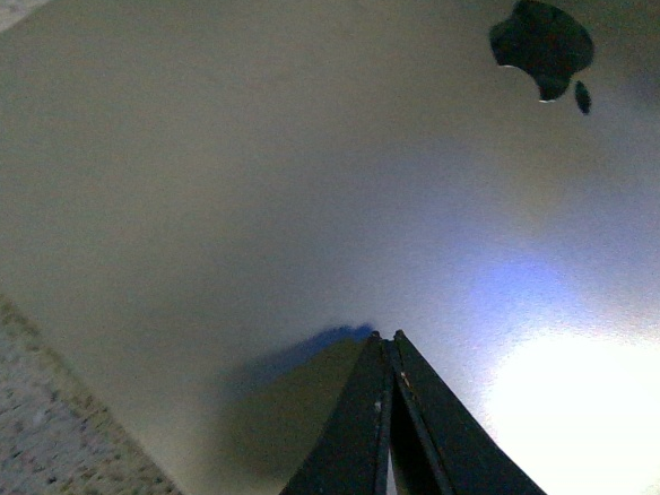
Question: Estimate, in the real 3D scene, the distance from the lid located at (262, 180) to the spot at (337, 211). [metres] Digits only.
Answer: 0.020

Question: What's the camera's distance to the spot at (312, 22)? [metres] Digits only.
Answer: 0.126

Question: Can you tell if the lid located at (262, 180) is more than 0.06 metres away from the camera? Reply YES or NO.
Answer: YES.

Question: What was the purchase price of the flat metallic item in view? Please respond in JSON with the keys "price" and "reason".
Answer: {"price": null, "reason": "The purchase price cannot be determined from the photo."}

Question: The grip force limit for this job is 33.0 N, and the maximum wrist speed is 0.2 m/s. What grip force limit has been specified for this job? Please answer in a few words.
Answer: 33.0 N.

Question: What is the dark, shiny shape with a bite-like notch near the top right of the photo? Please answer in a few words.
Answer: An Apple logo.

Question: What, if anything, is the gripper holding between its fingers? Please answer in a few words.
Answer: Nothing visible.

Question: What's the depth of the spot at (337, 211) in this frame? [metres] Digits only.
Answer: 0.113

